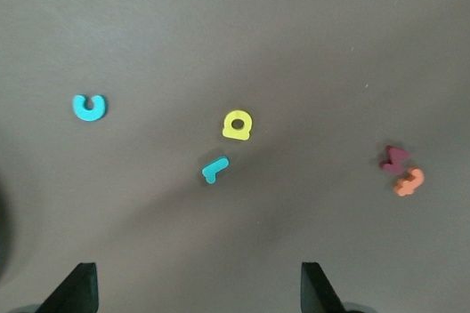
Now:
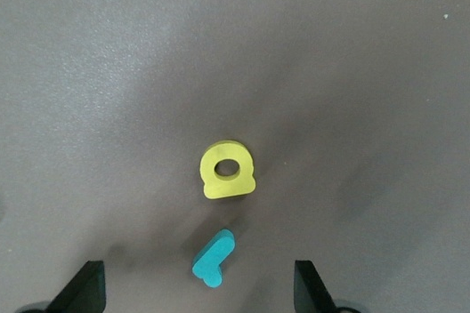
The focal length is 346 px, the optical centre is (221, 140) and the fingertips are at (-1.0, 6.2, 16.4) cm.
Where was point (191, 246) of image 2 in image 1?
[204, 159]
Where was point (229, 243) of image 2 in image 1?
[225, 162]
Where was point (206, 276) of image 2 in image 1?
[208, 176]
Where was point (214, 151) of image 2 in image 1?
[234, 113]
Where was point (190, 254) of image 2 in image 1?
[202, 163]
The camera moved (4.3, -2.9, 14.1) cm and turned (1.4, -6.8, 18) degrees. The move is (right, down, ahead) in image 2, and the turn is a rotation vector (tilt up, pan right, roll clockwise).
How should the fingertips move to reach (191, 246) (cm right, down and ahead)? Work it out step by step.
Match in image 1: (204, 159)
Lens distortion: small
With the camera's turn undone = (204, 159) rotated by (-1.4, 6.8, -18) degrees = (253, 165)
Parallax in y = 165 - 246 = -81 px
Pixels from centre = 165 - 140 = 25 px
Depth = (focal length × move down - pixels from centre × move ahead) / parallax = (346 × (-2.9) - 25 × 14.1) / (-81) = (-1003.4 - 352.5) / (-81) = -1355.9 / (-81) = 16.7 cm
Right of the camera = (x - centre x) × depth / focal length = (191 - 221) × 16.7 / 346 = -1.4 cm
Down from the camera = (y - centre y) × depth / focal length = (246 - 140) × 16.7 / 346 = 5.1 cm
From the fingertips = (right, down, depth) - fingertips = (-1.4, 5.1, 16.7) - (-1.0, 6.2, 16.4) = (-0.4, -1.1, 0.3) cm
Is that point where the fingertips would close? maybe
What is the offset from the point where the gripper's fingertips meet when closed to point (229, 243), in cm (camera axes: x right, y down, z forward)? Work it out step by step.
Match in image 1: (225, 162)
Lens distortion: small
With the camera's turn undone = (225, 162) rotated by (-1.4, 6.8, -18) degrees = (274, 162)
Parallax in y = 162 - 243 = -81 px
Pixels from centre = 162 - 140 = 22 px
Depth = (focal length × move down - pixels from centre × move ahead) / parallax = (346 × (-2.9) - 22 × 14.1) / (-81) = (-1003.4 - 310.2) / (-81) = -1313.6 / (-81) = 16.2 cm
Right of the camera = (x - centre x) × depth / focal length = (229 - 221) × 16.2 / 346 = 0.4 cm
Down from the camera = (y - centre y) × depth / focal length = (243 - 140) × 16.2 / 346 = 4.8 cm
From the fingertips = (right, down, depth) - fingertips = (0.4, 4.8, 16.2) - (-1.0, 6.2, 16.4) = (1.4, -1.4, -0.2) cm
Is that point where the fingertips would close? maybe
